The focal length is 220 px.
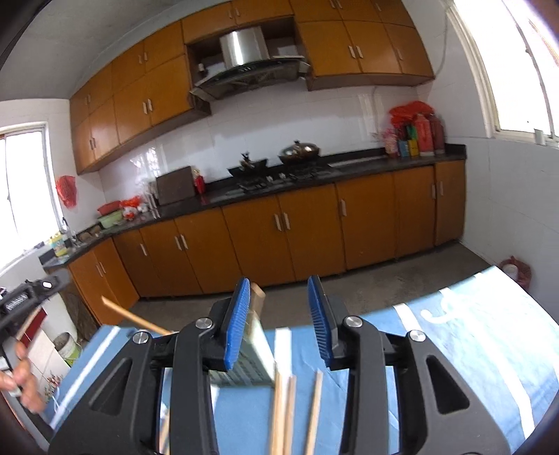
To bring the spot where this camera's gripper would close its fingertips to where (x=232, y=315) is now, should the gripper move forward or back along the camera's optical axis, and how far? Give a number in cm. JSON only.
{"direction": "back", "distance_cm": 4.5}

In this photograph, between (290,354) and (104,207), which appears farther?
(104,207)

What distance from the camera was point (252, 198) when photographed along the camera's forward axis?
1380 millimetres

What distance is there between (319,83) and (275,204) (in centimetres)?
105.4

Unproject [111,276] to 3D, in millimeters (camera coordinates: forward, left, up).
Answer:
(1433, 1476, -434)

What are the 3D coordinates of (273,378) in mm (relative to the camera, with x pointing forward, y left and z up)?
(300, 11, -256)

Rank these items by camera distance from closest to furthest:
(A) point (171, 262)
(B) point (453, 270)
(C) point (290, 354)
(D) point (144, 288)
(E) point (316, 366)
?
(E) point (316, 366), (C) point (290, 354), (B) point (453, 270), (A) point (171, 262), (D) point (144, 288)

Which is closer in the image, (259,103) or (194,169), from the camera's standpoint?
(259,103)

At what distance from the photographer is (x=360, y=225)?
55.96 inches

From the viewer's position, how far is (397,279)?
53.57 inches

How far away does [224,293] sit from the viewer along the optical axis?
5.575 ft

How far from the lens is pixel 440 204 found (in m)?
1.320

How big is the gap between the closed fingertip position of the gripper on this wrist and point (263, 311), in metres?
1.418

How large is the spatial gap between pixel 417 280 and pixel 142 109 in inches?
99.97

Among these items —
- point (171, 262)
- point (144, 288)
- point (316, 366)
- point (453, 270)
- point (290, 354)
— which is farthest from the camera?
point (144, 288)

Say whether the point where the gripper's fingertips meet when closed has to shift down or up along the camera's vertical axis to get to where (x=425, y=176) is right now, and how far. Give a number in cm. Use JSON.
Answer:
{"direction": "up", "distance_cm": 40.0}

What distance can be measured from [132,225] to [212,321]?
1.891 meters

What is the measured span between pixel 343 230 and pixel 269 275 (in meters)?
0.631

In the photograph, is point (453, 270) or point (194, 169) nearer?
point (453, 270)

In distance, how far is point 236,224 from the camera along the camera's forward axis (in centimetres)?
144.3

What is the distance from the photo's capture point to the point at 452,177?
4.079 ft

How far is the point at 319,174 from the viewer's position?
1.461 metres

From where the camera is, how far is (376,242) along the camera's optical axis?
1.461 meters

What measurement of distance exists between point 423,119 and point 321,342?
190.0cm

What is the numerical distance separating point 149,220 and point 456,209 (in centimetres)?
248.9

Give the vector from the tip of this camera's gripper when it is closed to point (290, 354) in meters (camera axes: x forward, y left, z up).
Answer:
(0.235, -0.021, -0.208)

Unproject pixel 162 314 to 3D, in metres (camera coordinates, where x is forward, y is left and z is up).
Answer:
(1.544, 1.002, -0.743)
